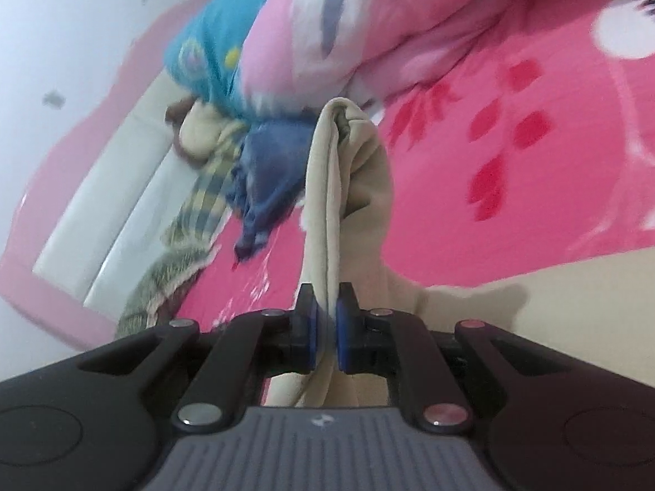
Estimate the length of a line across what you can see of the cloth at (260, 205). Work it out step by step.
Physical size ≈ 26.7 cm
Opposite edges: (248, 257), (282, 120)
Size in the image = sqrt((282 - 248)^2 + (257 - 120)^2) = 141 px
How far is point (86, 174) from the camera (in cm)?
121.8
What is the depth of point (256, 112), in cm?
84.1
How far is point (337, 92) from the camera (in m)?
0.704
